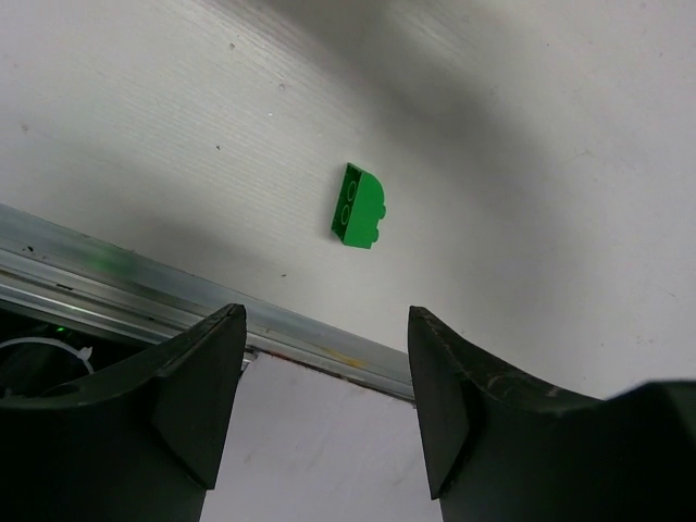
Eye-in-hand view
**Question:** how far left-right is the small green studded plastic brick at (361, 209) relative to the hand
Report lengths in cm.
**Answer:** 1.8 right

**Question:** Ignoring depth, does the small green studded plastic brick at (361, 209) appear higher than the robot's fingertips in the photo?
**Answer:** yes

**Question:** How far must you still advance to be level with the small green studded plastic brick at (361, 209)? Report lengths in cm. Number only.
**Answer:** 11.1

